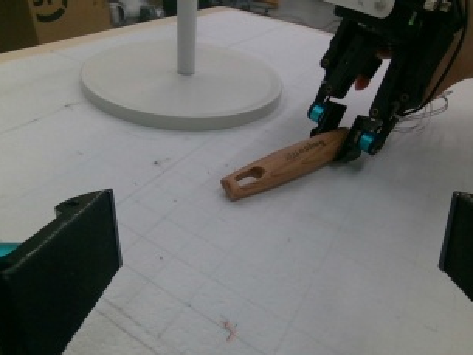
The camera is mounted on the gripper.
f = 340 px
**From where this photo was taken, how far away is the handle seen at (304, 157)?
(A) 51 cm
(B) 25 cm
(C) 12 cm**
B

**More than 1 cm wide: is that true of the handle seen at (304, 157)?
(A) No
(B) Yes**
B

